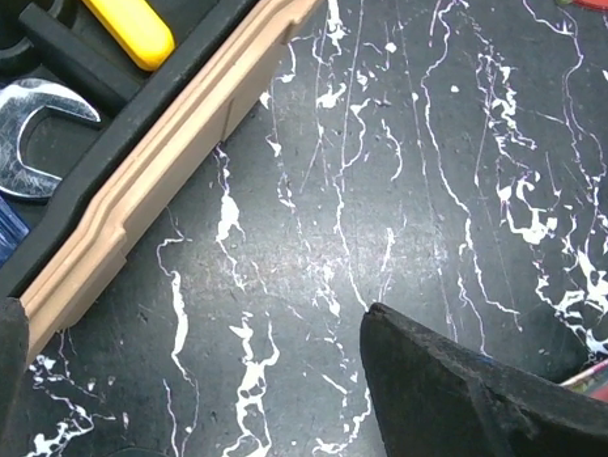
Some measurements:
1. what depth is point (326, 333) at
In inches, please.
13.5 inches
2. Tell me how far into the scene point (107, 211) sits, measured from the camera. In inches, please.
6.5 inches
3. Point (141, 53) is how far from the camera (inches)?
8.2 inches
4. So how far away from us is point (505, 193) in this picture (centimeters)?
38.2 centimeters
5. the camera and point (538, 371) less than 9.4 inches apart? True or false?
false
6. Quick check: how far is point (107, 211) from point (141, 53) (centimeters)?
7.5 centimeters
